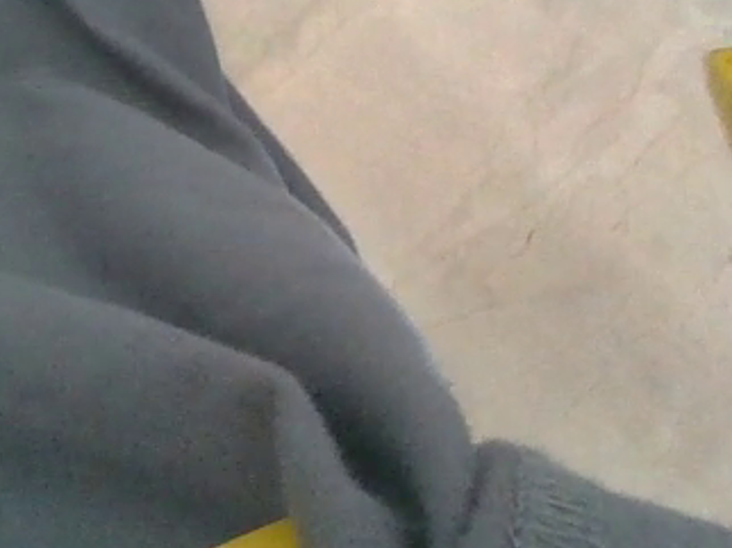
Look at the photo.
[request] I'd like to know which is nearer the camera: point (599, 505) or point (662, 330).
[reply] point (599, 505)
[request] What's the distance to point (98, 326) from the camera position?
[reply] 0.280 metres
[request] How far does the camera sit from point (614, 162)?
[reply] 0.429 metres
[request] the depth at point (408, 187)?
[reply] 0.380 metres
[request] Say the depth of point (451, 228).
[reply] 0.380 metres
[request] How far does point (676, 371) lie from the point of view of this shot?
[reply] 0.399 metres
